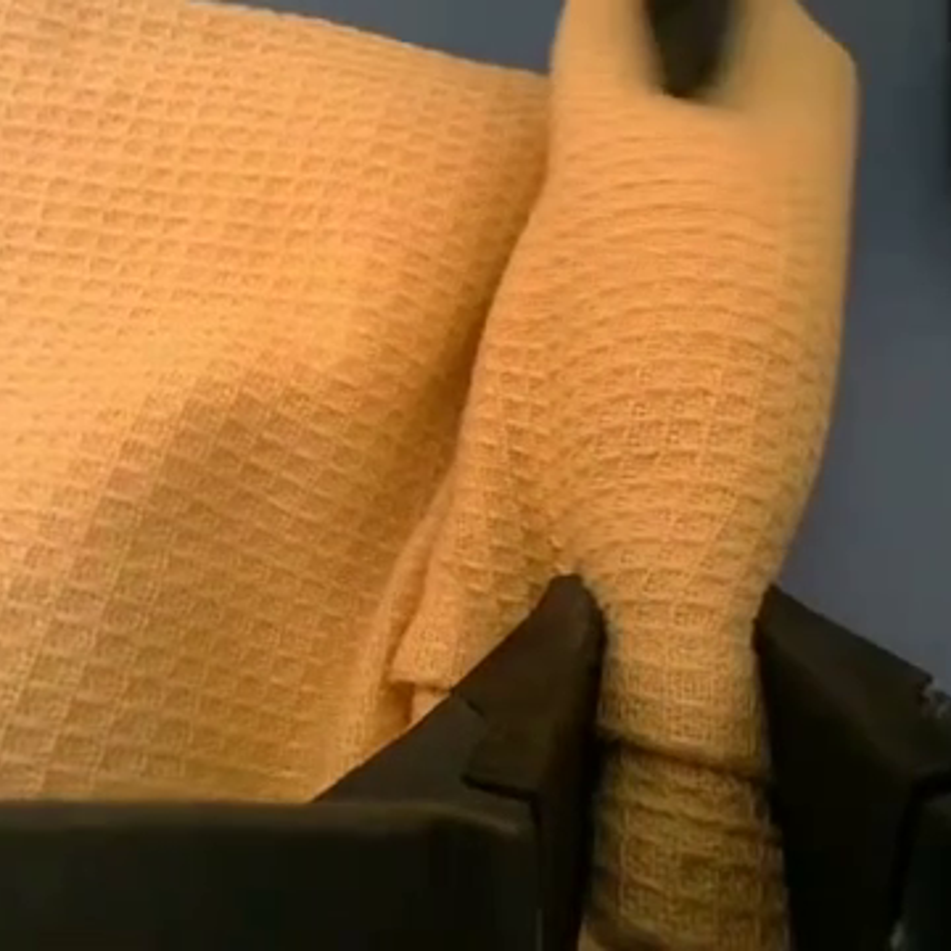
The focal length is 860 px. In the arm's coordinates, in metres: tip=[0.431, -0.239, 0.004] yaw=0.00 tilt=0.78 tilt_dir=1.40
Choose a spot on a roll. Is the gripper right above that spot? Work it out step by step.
Roll: at (669, 622)
Where the gripper would land: (657, 633)
Error right in the picture ≈ -0.003 m
Error up in the picture ≈ -0.003 m
Picture right, in the arm's axes = (cos(yaw), sin(yaw)) = (cos(0.00), sin(0.00)) = (1.000, 0.000)
Picture up, in the arm's axes = (-sin(yaw), cos(yaw)) = (0.000, 1.000)
Move = error right × picture right + error up × picture up = -0.003 × (1.000, 0.000) + (-0.003) × (0.000, 1.000) = (-0.003, -0.003) m
Goal = tip + move = (0.431, -0.239) + (-0.003, -0.003) = (0.428, -0.242) m
Length of the move = √((-0.003)² + (-0.003)²) = 0.004 m
Lined up (within 0.02 m)? 0.004 < 0.02, so yes
